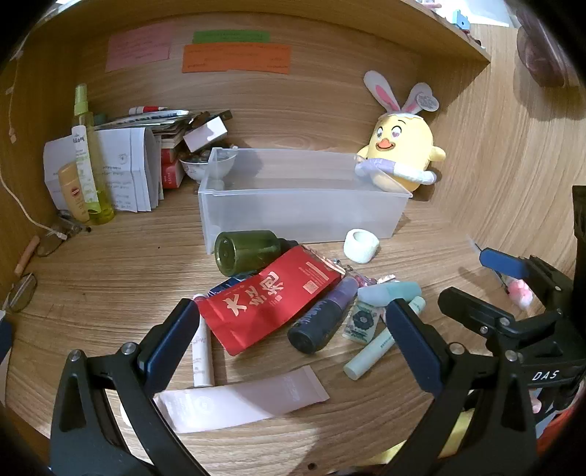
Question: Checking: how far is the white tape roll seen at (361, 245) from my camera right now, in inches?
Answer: ~9.7 inches

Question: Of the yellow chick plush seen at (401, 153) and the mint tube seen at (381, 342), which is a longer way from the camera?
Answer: the yellow chick plush

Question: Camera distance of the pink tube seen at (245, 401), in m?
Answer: ~0.116 metres

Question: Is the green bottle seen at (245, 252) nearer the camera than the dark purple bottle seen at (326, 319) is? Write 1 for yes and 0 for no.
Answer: 0

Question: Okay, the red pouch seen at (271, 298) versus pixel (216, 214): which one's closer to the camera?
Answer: the red pouch seen at (271, 298)

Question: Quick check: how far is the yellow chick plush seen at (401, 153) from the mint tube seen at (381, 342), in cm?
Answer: ~34.7 centimetres

